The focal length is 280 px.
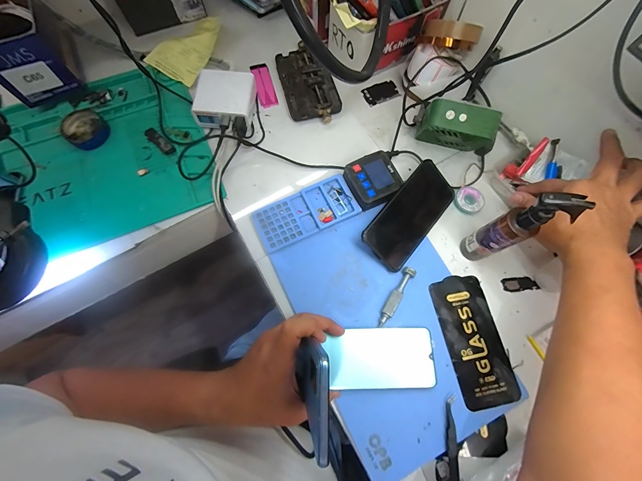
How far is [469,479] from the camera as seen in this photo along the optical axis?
322mm

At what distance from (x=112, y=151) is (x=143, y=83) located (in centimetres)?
13.6

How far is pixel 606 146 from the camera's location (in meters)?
0.351

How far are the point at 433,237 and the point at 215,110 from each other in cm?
38.6

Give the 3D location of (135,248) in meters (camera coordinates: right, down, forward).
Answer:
(-0.277, 0.012, 0.420)

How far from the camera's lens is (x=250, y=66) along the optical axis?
20.57 inches

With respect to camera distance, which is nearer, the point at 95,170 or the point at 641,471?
the point at 641,471

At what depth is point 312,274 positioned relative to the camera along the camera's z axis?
401 mm

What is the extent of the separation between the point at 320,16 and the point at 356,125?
0.633 feet

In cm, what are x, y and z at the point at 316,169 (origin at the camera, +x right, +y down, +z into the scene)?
(-0.8, -11.7, 45.9)

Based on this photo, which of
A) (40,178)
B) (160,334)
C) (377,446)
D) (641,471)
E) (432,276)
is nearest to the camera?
(641,471)

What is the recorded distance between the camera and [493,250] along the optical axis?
0.370 metres

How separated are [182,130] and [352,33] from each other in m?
0.319

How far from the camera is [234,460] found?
320 millimetres

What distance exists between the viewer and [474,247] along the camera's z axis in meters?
0.386

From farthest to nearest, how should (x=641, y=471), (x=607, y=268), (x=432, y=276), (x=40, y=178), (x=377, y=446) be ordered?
(x=40, y=178), (x=432, y=276), (x=377, y=446), (x=607, y=268), (x=641, y=471)

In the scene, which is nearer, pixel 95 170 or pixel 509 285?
pixel 509 285

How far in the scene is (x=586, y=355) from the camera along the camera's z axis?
239mm

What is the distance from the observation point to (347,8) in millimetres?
392

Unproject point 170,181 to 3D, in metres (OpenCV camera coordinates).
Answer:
(-0.235, -0.093, 0.438)

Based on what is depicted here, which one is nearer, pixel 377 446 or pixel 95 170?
pixel 377 446

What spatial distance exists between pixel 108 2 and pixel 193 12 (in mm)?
149

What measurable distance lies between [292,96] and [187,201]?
25.2 centimetres
